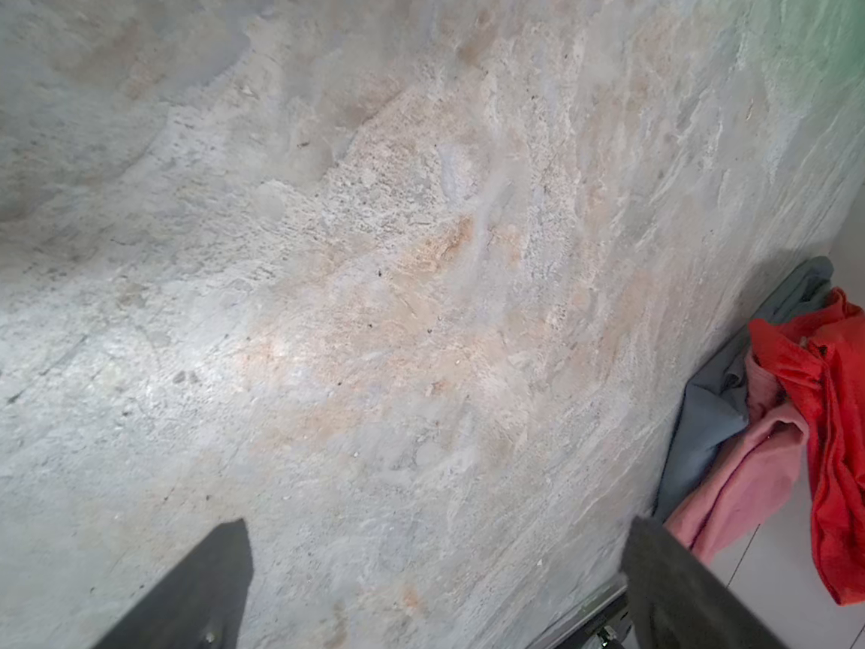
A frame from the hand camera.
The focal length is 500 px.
How far left/right must the TCP travel to sit in line with the grey-blue t-shirt at (711, 425)?
Answer: right 0.203 m
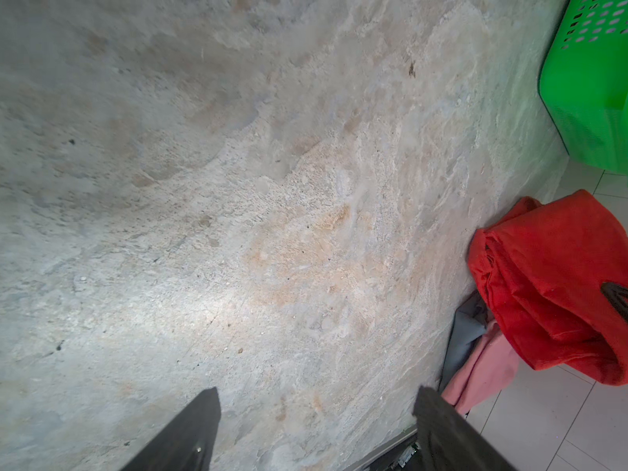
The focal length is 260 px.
How far left/right must the TCP travel to sit in line with the red shirt at (557, 285)?
Answer: right 0.293 m
